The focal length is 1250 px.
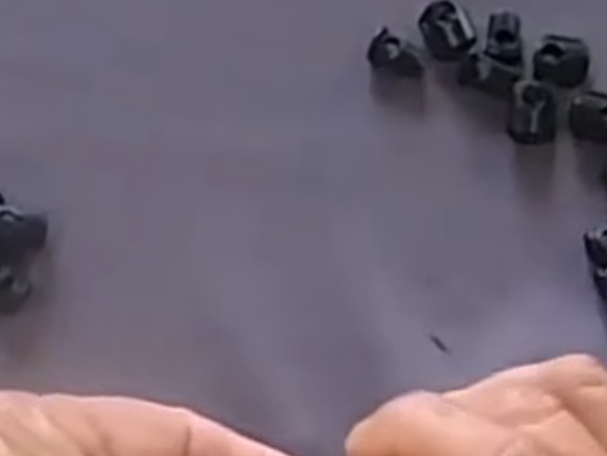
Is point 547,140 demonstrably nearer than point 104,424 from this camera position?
No

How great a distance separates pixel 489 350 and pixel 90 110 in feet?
0.41

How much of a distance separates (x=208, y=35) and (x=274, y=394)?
99mm

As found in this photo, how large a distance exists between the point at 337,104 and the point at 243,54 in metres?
0.03

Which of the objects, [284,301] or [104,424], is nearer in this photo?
[104,424]

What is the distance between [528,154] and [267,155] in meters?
0.07

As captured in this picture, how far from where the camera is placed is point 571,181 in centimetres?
32.6

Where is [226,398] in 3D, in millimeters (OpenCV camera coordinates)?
(-20, 43, 319)

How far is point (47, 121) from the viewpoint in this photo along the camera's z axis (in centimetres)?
33.6

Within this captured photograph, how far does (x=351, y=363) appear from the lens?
0.32 metres

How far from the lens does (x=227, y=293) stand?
0.33 metres

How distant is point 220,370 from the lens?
32.3cm

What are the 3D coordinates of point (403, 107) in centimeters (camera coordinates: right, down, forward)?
(2.7, -3.2, 33.5)

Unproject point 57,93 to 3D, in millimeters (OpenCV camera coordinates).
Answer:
(-66, -36, 338)

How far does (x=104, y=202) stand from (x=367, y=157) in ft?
0.23

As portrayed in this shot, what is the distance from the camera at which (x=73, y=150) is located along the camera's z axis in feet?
1.10

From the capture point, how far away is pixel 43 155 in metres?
0.33

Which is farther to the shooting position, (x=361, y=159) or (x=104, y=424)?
(x=361, y=159)

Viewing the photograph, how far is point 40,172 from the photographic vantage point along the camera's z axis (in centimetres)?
33.3

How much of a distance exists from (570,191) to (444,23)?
0.06 metres

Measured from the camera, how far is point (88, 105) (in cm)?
33.8
